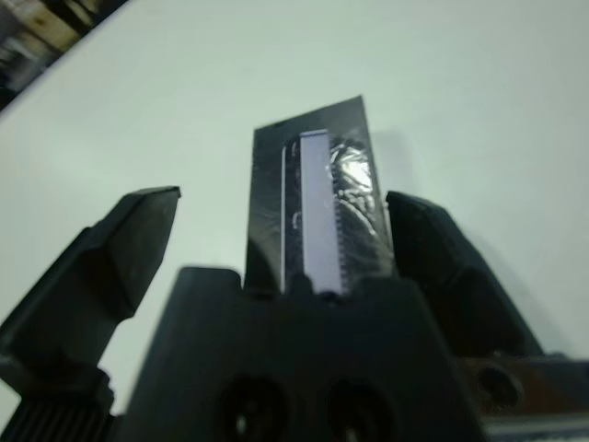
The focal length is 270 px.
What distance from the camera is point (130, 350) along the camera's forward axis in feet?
0.46

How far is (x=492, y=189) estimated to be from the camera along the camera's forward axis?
0.10 metres

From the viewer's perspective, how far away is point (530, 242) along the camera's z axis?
9.4cm

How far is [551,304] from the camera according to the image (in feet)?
0.28

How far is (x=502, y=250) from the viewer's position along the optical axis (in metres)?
0.10

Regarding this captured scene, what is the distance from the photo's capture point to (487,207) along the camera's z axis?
0.10 metres
